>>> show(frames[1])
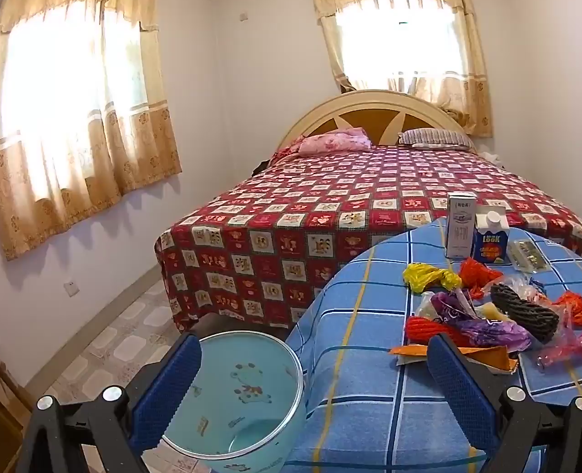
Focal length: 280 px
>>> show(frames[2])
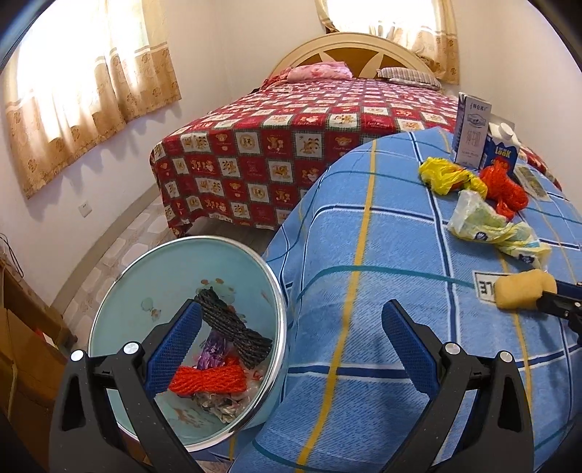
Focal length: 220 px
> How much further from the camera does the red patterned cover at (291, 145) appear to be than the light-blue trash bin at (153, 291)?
37.8 cm
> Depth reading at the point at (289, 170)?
69.0 cm
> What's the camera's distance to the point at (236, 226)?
118.8 cm
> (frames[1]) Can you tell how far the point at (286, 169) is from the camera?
182.6 cm
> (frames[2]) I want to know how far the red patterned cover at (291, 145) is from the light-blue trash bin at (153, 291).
54.3 cm
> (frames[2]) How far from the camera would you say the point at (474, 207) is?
15.1 cm
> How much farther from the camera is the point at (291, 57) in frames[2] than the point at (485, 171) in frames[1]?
65.7 cm
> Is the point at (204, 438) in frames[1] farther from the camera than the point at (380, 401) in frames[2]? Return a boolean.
true
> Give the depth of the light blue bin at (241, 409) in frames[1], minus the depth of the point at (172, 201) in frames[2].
-47.7 cm
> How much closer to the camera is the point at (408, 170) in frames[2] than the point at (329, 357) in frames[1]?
5.5 cm
